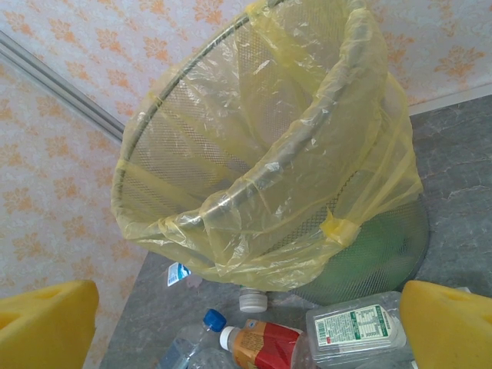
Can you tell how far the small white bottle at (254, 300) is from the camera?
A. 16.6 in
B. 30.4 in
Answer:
A
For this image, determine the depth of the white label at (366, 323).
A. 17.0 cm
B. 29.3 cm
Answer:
B
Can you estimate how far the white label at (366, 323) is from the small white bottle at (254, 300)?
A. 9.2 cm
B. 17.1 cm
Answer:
B
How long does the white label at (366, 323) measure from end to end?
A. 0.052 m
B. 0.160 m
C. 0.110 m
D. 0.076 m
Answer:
D
